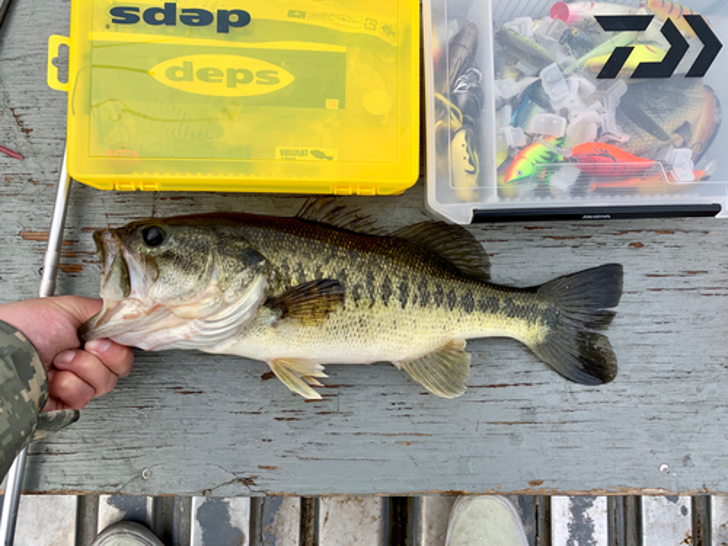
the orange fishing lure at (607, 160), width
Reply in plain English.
About 2.1 cm, judging by the image.
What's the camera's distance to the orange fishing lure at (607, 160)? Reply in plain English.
I'd estimate 35.0 cm.
